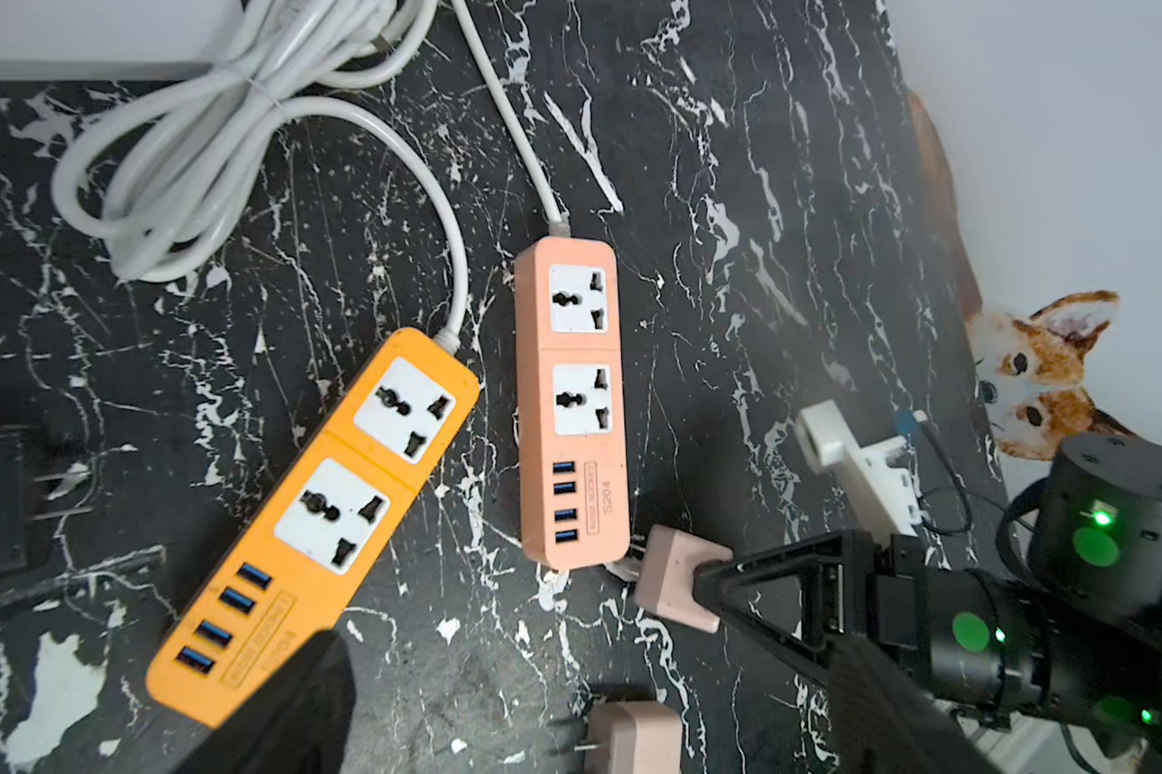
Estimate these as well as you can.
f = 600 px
Question: What does the orange power strip at column 318, row 522 measure across? Tell me briefly.
Answer: About 5 cm, judging by the image.

Question: distance from the white adapter at column 636, row 757 to the pink power strip at column 569, row 404? Tell me briefly.
Answer: Roughly 17 cm in a straight line.

Question: Which is at a greater distance from the camera, the orange power strip at column 318, row 522 or the pink power strip at column 569, row 404? Tell me briefly.
Answer: I think the pink power strip.

Question: Next, the distance between the pink plug at column 677, row 578 and the orange power strip at column 318, row 522. Tell me briefly.
Answer: Best guess: 18 cm.

